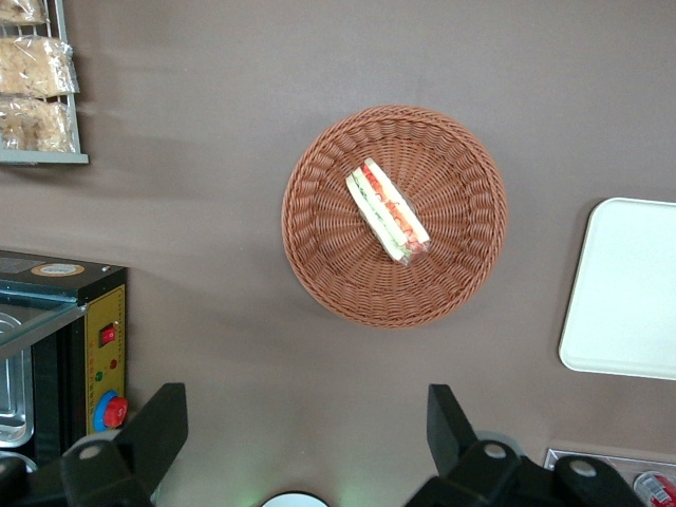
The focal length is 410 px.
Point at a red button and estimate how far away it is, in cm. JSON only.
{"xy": [108, 334], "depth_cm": 58.2}
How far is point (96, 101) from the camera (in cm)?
56.3
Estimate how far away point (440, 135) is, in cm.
52.0
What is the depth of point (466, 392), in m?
0.65
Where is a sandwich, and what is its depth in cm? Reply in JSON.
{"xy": [388, 211], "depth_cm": 49.3}
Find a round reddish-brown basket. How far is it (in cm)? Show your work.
Position in the image: (317, 265)
Edge pixels: (281, 217), (506, 217)
Size in pixels = 506 - 281 = 225 px
Real size ~ 29.2 cm
Distance from the camera = focal length * real size / size in pixels = 410 * 29.2 / 225 = 53.2 cm
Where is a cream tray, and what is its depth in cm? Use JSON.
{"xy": [628, 285], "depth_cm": 60.1}
